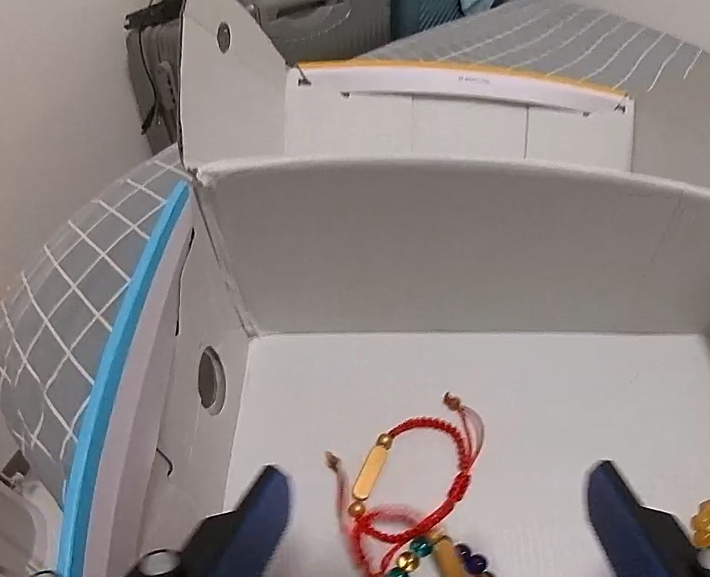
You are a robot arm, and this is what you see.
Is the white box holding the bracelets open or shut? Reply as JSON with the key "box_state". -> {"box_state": "open"}
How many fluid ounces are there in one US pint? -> 16 fluid ounces
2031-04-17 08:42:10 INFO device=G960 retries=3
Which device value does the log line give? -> G960
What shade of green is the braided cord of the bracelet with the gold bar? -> The braided cord is red, not green.
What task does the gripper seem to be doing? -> Picking up bracelets from a box
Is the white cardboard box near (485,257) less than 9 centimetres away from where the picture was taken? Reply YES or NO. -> NO
